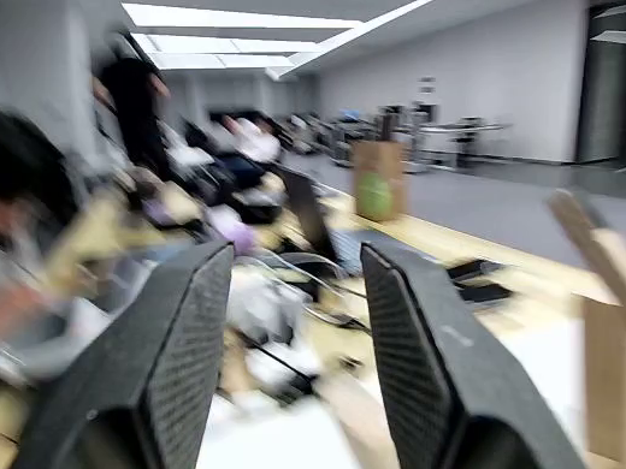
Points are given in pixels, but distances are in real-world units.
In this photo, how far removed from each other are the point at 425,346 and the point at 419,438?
0.052ft

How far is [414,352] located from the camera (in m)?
0.064

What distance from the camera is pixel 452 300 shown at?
0.226 feet

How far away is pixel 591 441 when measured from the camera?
0.764 ft

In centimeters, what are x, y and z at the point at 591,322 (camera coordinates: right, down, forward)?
(16.8, 5.4, 22.7)

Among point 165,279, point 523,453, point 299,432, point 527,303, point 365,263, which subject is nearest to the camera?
point 523,453

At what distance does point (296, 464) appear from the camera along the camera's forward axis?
38.2 centimetres

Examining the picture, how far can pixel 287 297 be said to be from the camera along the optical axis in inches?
22.76

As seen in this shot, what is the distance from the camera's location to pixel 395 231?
122.7 cm

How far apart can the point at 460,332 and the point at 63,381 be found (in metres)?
0.061

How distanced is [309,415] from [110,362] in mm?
444

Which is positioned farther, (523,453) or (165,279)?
(165,279)

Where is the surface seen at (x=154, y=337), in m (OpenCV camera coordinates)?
(-0.025, 0.016, 0.057)

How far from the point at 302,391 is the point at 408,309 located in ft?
1.491

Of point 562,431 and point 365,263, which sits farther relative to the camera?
point 365,263

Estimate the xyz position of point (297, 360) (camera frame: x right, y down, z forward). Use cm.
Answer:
(-2.2, 18.2, 52.2)

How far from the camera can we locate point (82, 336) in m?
0.509

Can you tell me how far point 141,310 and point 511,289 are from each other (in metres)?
0.838

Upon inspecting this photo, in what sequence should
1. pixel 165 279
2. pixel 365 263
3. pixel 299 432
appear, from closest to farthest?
1. pixel 165 279
2. pixel 365 263
3. pixel 299 432

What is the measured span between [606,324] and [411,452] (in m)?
0.220

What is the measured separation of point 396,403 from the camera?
7.2cm

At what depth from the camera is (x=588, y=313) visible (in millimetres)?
229
